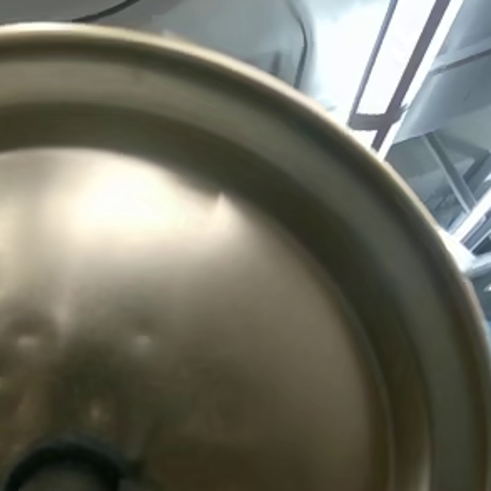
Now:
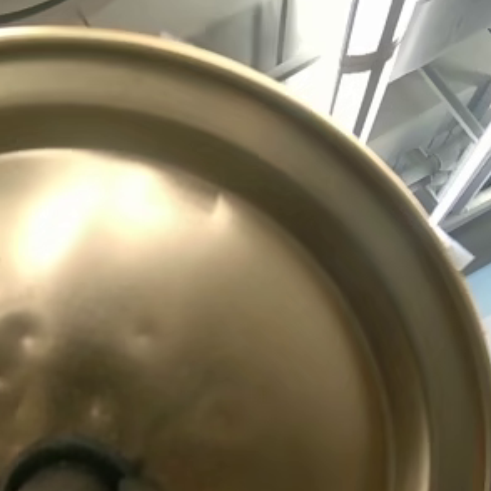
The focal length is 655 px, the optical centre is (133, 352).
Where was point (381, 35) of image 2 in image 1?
[391, 98]
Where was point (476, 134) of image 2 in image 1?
[468, 204]
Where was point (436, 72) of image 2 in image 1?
[438, 141]
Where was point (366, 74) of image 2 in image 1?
[372, 133]
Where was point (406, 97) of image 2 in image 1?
[407, 159]
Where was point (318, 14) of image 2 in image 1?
[334, 69]
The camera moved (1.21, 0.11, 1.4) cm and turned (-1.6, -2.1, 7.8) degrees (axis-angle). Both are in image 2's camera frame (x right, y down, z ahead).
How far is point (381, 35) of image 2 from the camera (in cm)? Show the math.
Match in image 1: (391, 98)
Lens distortion: small
With the camera's turn undone = (391, 98) rotated by (1.6, 2.1, -7.8) degrees = (383, 38)
Shift in y = 38 - 35 = 3 px, too small to triangulate
Depth ≈ 201.1 cm
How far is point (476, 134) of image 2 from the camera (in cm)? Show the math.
Match in image 1: (468, 204)
Lens distortion: too large to triangulate
Depth ≈ 372.1 cm
